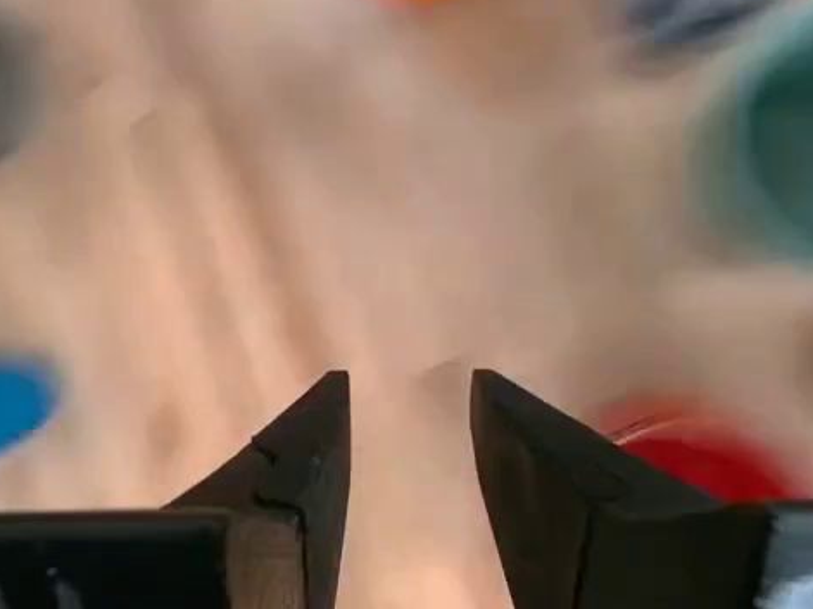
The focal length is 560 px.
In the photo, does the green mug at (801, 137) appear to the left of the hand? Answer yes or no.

no

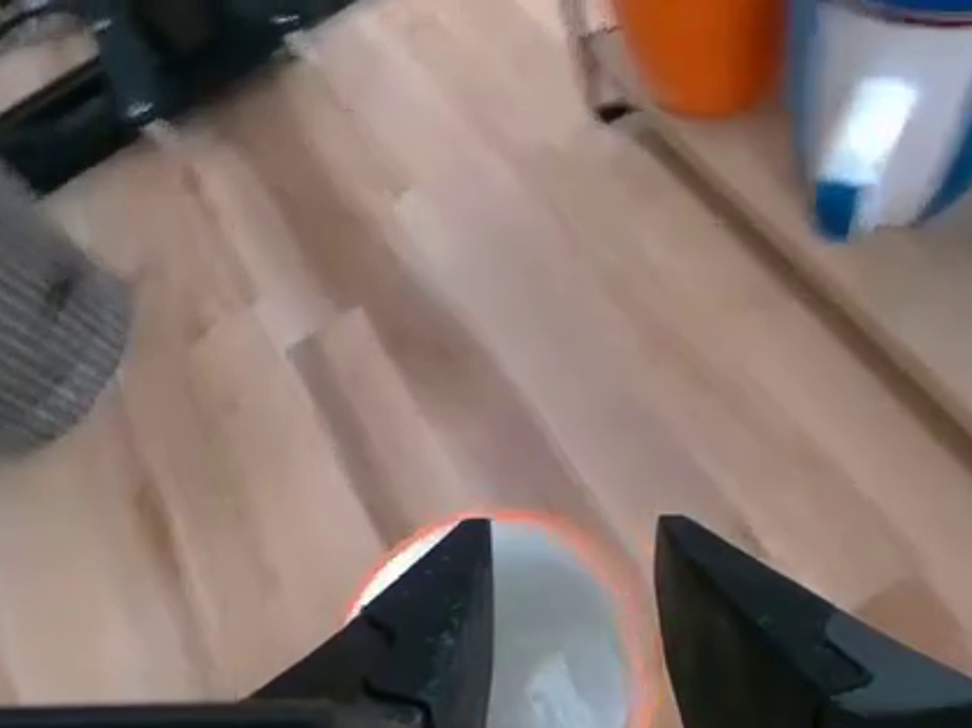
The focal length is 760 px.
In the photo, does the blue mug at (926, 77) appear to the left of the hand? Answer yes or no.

no

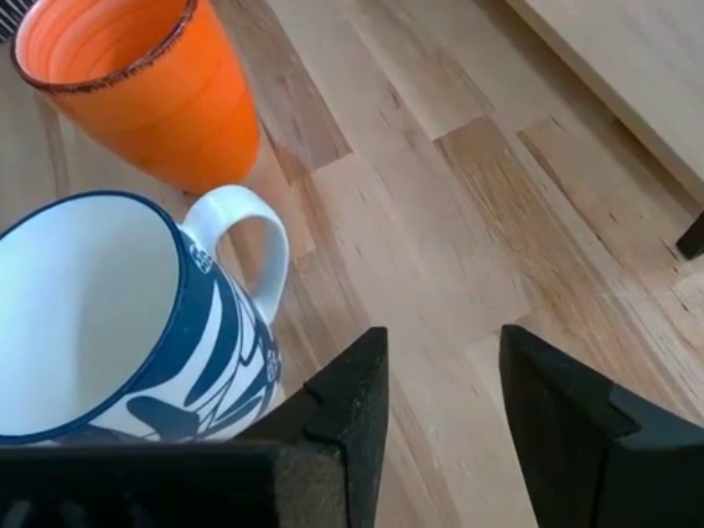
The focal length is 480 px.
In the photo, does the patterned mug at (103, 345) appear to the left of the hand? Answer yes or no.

yes

